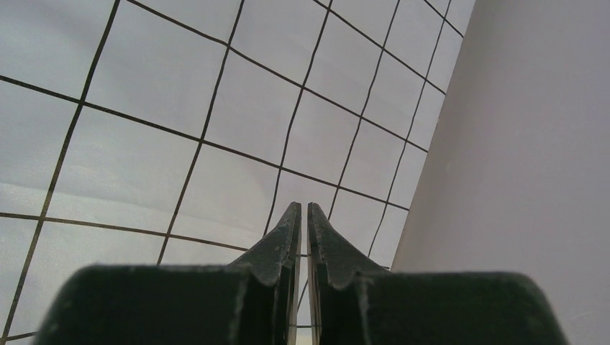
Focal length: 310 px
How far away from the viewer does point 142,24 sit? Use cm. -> 22.2cm
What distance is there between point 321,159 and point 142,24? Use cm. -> 19.2cm
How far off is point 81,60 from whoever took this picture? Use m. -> 0.206m
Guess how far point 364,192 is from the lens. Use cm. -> 36.4cm
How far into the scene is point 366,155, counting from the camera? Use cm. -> 35.6cm
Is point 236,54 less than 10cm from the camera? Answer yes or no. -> No
